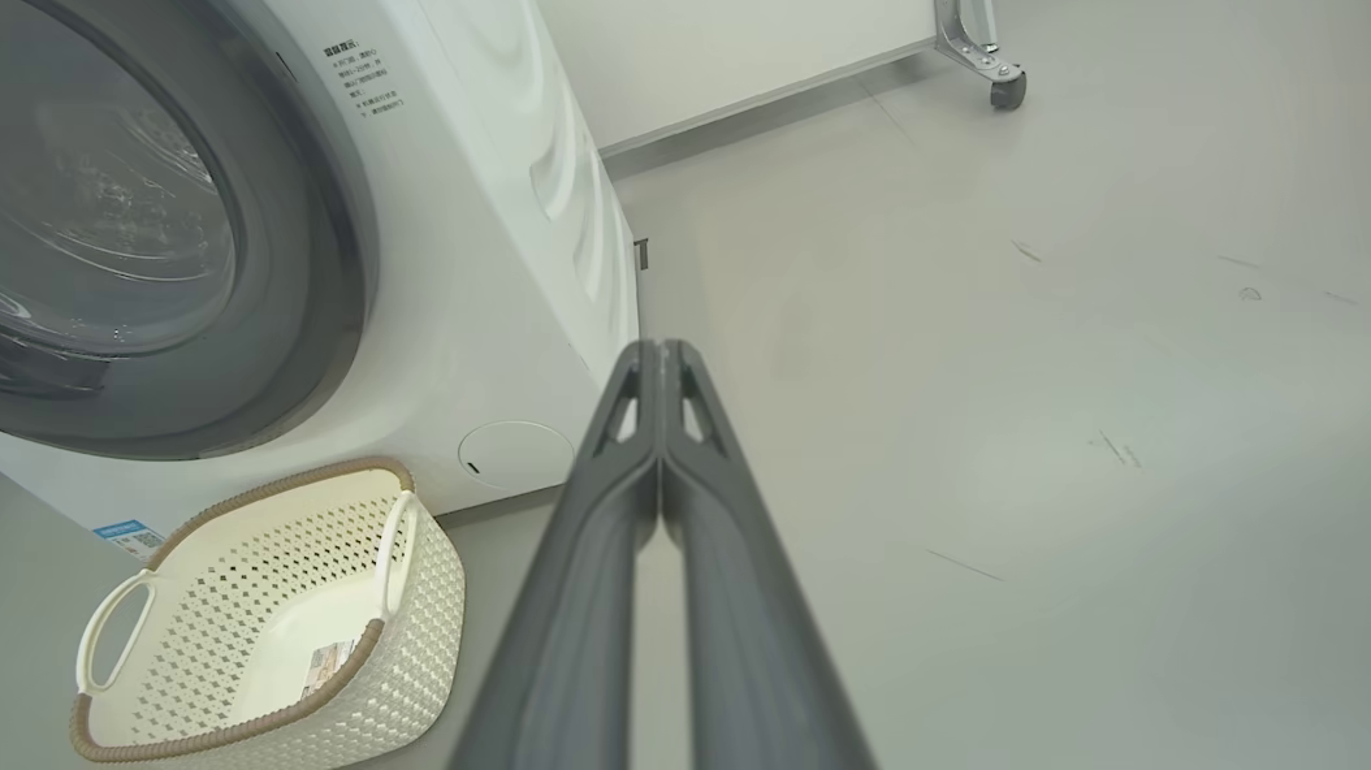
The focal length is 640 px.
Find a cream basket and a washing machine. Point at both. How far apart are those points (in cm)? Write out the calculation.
Cream basket: pixel (314, 566), depth ≈ 66.2 cm
Washing machine: pixel (221, 238), depth ≈ 48.5 cm
Offset across the image ≈ 31.3 cm
Depth offset = 66.2 - 48.5 = 17.7 cm
Straight-line distance = √(offset across the image² + depth offset²) = √(31.3² + 17.7²) = 36.0 cm
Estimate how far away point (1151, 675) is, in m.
0.409
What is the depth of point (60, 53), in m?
0.388
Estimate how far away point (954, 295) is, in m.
0.718
